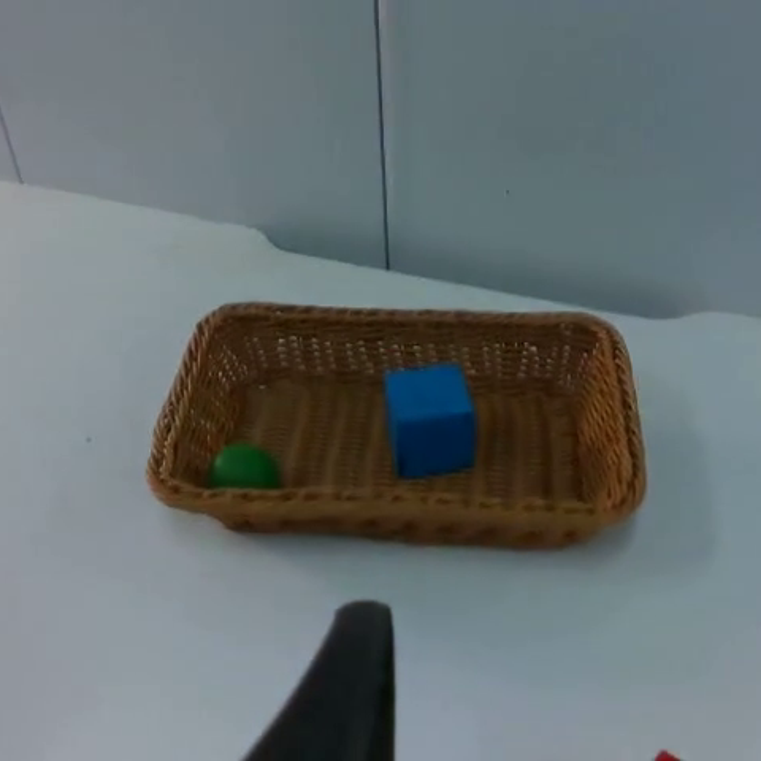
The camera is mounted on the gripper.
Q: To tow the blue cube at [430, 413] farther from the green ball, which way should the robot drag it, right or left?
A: Right.
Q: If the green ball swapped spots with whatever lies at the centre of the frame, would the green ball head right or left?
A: Right.
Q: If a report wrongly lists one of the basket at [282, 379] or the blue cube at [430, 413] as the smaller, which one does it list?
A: The basket.
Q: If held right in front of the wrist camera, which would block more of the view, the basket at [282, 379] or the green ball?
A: The basket.
